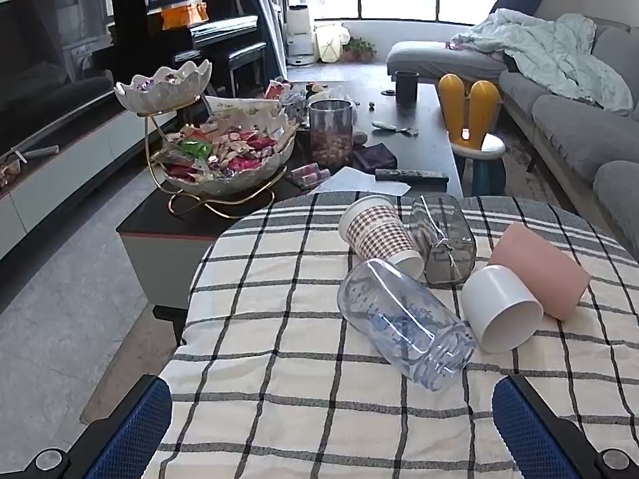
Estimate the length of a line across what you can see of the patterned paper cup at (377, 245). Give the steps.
True size ≈ 6.3 cm
Edge pixels: (356, 257), (407, 230)
Size in the image = √((407 - 356)² + (257 - 230)²) = 58 px
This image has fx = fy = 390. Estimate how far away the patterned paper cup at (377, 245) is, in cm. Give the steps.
Depth = focal length · true size / size in the image = 390 · 6.3 / 58 = 42.4 cm
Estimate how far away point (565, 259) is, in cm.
35.4
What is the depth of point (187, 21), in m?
1.909
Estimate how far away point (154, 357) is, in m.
0.952
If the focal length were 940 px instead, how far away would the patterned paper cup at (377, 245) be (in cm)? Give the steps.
Depth = focal length · true size / size in the image = 940 · 6.3 / 58 = 102.1 cm
